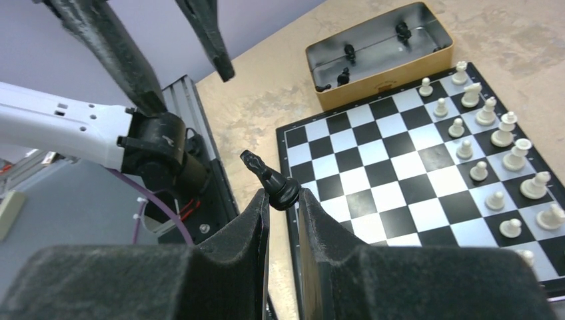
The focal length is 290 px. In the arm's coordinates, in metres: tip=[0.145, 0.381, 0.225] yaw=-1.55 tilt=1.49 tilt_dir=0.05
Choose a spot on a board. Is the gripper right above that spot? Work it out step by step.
Board: pixel (368, 153)
Where the gripper would land: (284, 194)
Offset right in the image ≈ 0.035 m
Offset up in the image ≈ 0.146 m
Image right, in the arm's axes = (cos(yaw), sin(yaw)) = (cos(-1.55), sin(-1.55)) = (0.021, -1.000)
Image up, in the arm's axes = (-sin(yaw), cos(yaw)) = (1.000, 0.021)
Move = offset right * image right + offset up * image up = 0.035 * (0.021, -1.000) + 0.146 * (1.000, 0.021) = (0.147, -0.032) m
Target = tip + move = (0.145, 0.381) + (0.147, -0.032) = (0.292, 0.349) m
Distance to move = sqrt(0.147^2 + (-0.032)^2) = 0.150 m
Lined up (within 0.02 m)? 0.150 >= 0.02, so no
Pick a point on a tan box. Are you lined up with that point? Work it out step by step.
Tan box: pixel (389, 56)
Where the gripper would land: (284, 194)
Offset right in the image ≈ 0.095 m
Offset up in the image ≈ 0.323 m
Image right, in the arm's axes = (cos(yaw), sin(yaw)) = (cos(-1.55), sin(-1.55)) = (0.021, -1.000)
Image up, in the arm's axes = (-sin(yaw), cos(yaw)) = (1.000, 0.021)
Move = offset right * image right + offset up * image up = 0.095 * (0.021, -1.000) + 0.323 * (1.000, 0.021) = (0.325, -0.088) m
Target = tip + move = (0.145, 0.381) + (0.325, -0.088) = (0.470, 0.293) m
Distance to move = sqrt(0.325^2 + (-0.088)^2) = 0.337 m
Lined up (within 0.02 m)? 0.337 >= 0.02, so no
